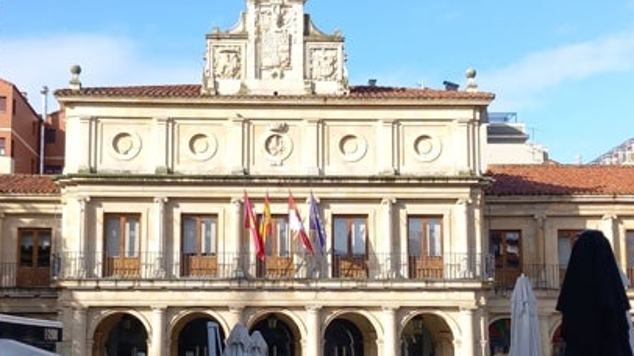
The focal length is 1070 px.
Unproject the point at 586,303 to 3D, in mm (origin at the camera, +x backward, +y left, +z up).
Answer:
(-5468, -1396, -651)

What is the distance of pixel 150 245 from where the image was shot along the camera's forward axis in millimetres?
26307

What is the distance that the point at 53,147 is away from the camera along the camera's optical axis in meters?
39.0

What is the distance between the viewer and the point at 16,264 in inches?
1096

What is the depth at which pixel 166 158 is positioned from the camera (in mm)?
26743

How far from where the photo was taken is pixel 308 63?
90.1 ft

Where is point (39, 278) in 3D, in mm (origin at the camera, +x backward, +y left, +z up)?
(-27833, 7192, -2617)

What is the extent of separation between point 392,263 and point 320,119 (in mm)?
4070

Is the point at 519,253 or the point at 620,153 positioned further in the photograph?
the point at 620,153

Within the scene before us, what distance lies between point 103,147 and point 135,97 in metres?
1.47

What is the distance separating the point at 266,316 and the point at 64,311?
16.1 feet

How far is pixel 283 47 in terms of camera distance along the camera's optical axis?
2751cm

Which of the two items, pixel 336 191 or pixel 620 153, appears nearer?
pixel 336 191

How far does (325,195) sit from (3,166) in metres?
10.9

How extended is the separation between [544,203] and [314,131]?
6.85 meters

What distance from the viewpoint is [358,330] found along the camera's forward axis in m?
27.9

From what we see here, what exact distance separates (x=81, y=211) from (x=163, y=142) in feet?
8.56

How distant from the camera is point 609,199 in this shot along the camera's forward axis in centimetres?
2884

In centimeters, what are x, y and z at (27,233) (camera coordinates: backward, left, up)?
(-2808, 757, -145)

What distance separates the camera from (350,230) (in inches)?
1056
